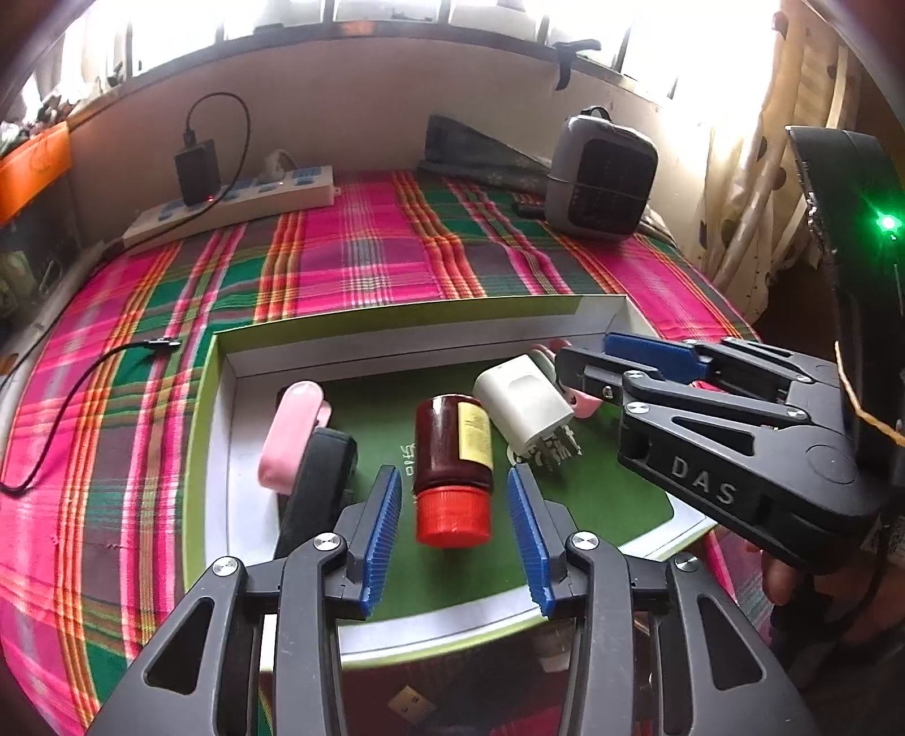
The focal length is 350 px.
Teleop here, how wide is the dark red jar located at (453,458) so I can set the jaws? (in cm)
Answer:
2.8
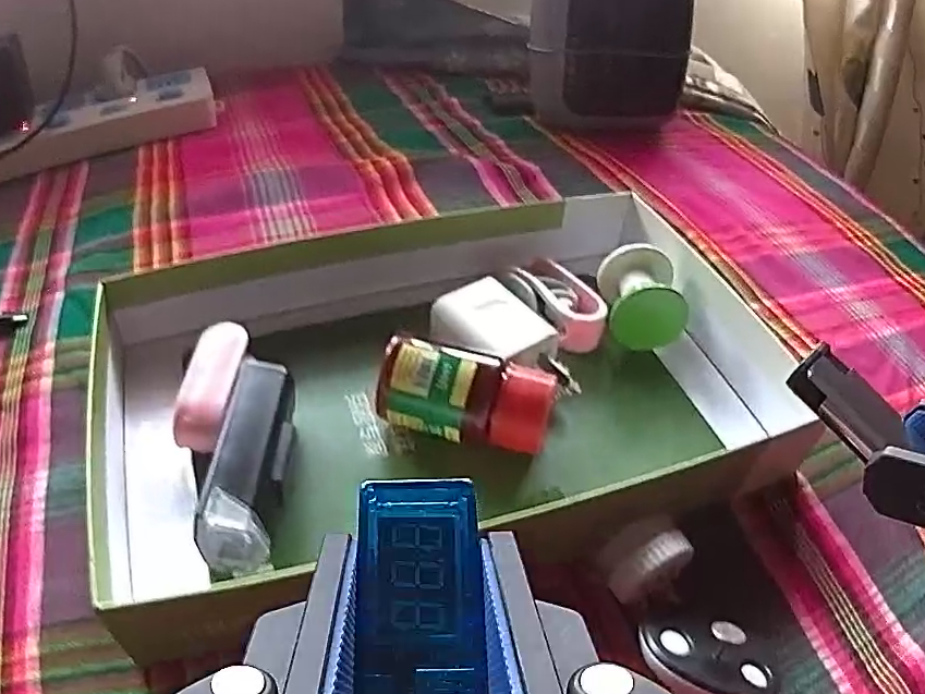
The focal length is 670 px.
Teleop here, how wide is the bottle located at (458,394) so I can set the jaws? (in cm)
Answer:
3.0
